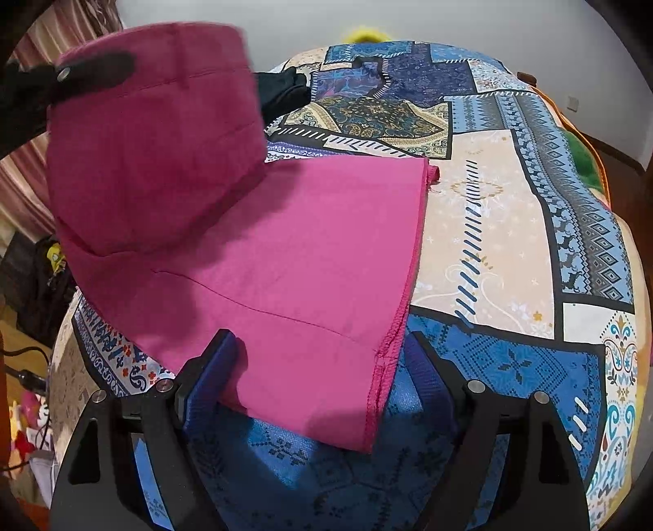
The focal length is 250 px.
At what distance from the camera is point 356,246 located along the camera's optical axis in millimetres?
149

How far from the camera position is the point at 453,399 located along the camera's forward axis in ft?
0.209

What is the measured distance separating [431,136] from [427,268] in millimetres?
257

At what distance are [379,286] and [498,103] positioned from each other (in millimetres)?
402

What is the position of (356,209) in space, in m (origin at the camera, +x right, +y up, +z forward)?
(0.025, 0.042, 0.169)

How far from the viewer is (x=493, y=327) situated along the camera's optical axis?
0.375 ft

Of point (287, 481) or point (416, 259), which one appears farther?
point (416, 259)

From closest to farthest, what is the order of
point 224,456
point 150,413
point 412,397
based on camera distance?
point 150,413 < point 224,456 < point 412,397

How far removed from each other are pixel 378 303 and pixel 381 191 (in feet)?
0.306

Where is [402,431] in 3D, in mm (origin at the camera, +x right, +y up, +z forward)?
(36, -69, 89)

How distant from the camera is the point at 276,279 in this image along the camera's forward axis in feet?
0.446

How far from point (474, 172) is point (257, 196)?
224mm

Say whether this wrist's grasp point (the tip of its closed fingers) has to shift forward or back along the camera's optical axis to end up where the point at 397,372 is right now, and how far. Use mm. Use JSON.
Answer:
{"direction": "back", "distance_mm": 22}

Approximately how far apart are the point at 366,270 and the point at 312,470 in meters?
0.104

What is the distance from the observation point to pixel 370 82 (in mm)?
449

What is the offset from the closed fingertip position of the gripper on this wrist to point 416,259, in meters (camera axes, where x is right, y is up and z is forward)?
(0.057, 0.043, 0.013)

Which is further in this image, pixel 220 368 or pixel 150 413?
pixel 220 368

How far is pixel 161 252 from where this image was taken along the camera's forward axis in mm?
150

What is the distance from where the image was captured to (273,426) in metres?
0.091

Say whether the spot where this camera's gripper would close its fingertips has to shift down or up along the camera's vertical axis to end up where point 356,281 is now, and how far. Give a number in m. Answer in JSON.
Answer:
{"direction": "up", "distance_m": 0.031}

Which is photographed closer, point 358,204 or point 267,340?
point 267,340

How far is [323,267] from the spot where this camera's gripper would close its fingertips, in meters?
0.040

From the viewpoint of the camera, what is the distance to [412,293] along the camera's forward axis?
0.142 m

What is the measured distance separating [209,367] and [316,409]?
0.045 m

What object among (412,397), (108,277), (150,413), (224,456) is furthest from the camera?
(108,277)

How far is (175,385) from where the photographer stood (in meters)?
0.069

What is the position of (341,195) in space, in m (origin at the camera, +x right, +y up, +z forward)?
(0.016, 0.056, 0.180)
